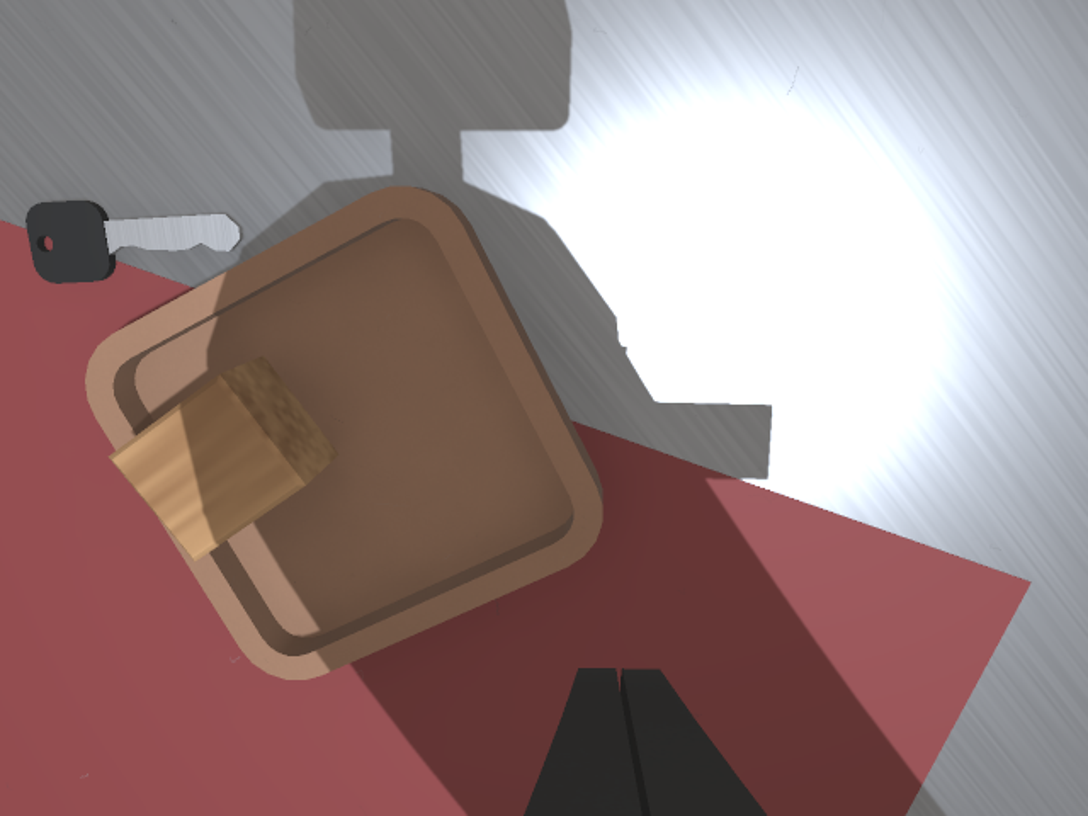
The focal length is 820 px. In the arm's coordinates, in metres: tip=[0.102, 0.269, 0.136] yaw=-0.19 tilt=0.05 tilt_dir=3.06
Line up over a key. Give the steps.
Key: at (102, 238)
Where the gripper would land: (610, 513)
Gap right in the image ≈ -0.122 m
Gap up in the image ≈ 0.065 m
Image right, in the arm's axes = (cos(yaw), sin(yaw)) = (cos(-0.19), sin(-0.19)) = (0.982, -0.189)
Image up, in the arm's axes = (-sin(yaw), cos(yaw)) = (0.189, 0.982)
Move = gap right * image right + gap up * image up = -0.122 * (0.982, -0.189) + 0.065 * (0.189, 0.982) = (-0.108, 0.087) m
New position = tip + move = (0.102, 0.269) + (-0.108, 0.087) = (-0.006, 0.356) m
Distance to move = sqrt((-0.108)^2 + 0.087^2) = 0.139 m
Lined up before moving (within 0.02 m)? 0.139 >= 0.02, so no
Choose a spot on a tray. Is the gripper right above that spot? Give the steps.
Tray: at (396, 420)
Where the gripper would land: (610, 513)
Gap right in the image ≈ -0.052 m
Gap up in the image ≈ 0.023 m
Image right, in the arm's axes = (cos(yaw), sin(yaw)) = (cos(-0.19), sin(-0.19)) = (0.982, -0.189)
Image up, in the arm's axes = (-sin(yaw), cos(yaw)) = (0.189, 0.982)
Move = gap right * image right + gap up * image up = -0.052 * (0.982, -0.189) + 0.023 * (0.189, 0.982) = (-0.047, 0.032) m
New position = tip + move = (0.102, 0.269) + (-0.047, 0.032) = (0.055, 0.301) m
Distance to move = sqrt((-0.047)^2 + 0.032^2) = 0.057 m
Lined up (within 0.02 m)? 0.057 >= 0.02, so no
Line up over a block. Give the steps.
Block: at (225, 456)
Where the gripper would land: (610, 513)
Gap right in the image ≈ -0.084 m
Gap up in the image ≈ 0.020 m
Image right, in the arm's axes = (cos(yaw), sin(yaw)) = (cos(-0.19), sin(-0.19)) = (0.982, -0.189)
Image up, in the arm's axes = (-sin(yaw), cos(yaw)) = (0.189, 0.982)
Move = gap right * image right + gap up * image up = -0.084 * (0.982, -0.189) + 0.020 * (0.189, 0.982) = (-0.079, 0.036) m
New position = tip + move = (0.102, 0.269) + (-0.079, 0.036) = (0.023, 0.305) m
Distance to move = sqrt((-0.079)^2 + 0.036^2) = 0.087 m
Lined up before moving (within 0.02 m)? 0.087 >= 0.02, so no
